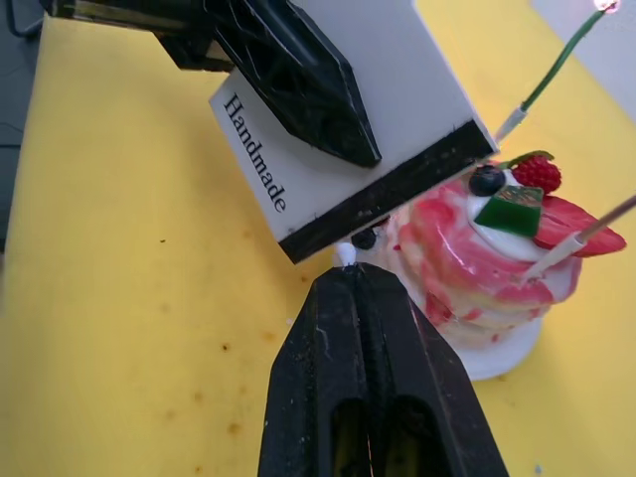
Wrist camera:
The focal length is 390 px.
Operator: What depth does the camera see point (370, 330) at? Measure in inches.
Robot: 2.8
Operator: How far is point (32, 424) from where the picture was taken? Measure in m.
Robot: 0.152
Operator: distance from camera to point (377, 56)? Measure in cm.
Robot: 11.9
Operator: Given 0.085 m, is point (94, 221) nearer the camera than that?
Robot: no
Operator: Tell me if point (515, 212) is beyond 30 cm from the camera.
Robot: no
